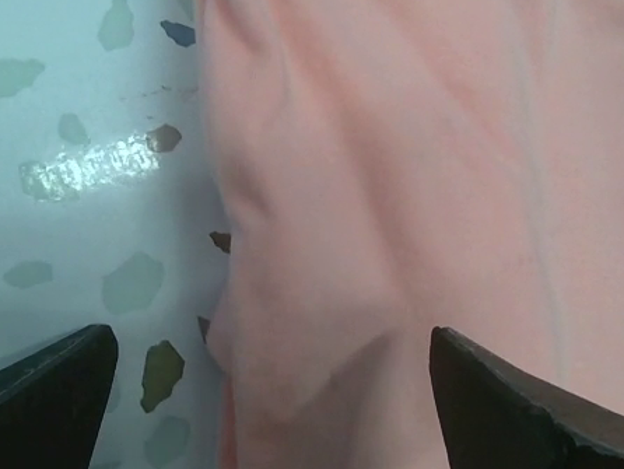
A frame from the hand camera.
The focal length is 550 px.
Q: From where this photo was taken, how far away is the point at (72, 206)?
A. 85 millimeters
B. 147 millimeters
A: B
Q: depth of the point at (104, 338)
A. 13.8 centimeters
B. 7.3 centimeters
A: A
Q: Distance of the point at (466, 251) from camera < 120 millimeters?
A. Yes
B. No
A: B
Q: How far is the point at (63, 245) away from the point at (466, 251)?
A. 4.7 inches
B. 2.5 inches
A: A
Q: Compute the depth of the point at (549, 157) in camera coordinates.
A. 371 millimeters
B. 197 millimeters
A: B
